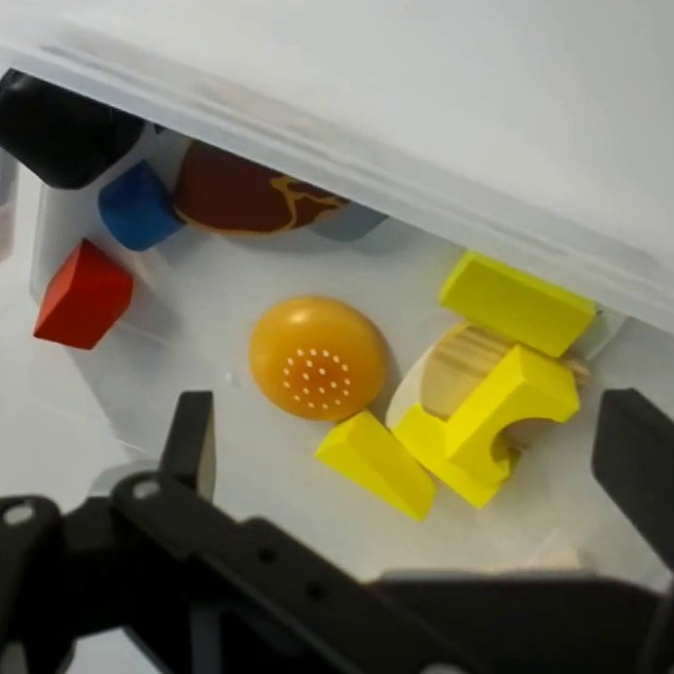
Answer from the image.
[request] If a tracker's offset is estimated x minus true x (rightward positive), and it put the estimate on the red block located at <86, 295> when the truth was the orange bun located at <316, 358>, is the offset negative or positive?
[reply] negative
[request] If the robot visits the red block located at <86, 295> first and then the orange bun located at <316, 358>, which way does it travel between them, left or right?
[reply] right
